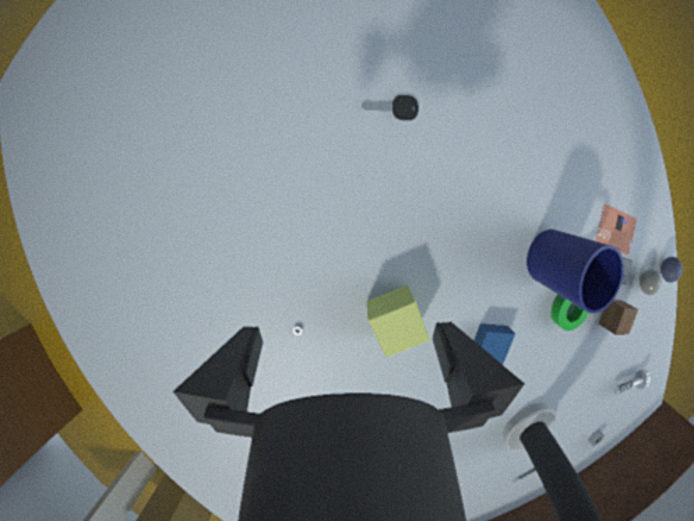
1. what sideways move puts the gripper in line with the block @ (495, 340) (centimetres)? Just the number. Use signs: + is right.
16.6
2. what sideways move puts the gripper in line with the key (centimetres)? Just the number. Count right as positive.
5.2
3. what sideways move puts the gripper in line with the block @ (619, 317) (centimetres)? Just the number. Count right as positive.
36.6
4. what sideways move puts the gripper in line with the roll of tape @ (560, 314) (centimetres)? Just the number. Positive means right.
26.0
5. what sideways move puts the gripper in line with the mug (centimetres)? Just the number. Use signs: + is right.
20.5
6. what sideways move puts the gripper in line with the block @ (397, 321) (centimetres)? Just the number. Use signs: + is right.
4.8
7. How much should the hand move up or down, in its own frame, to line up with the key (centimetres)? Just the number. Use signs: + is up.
9.0
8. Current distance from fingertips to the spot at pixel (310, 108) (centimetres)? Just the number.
22.7
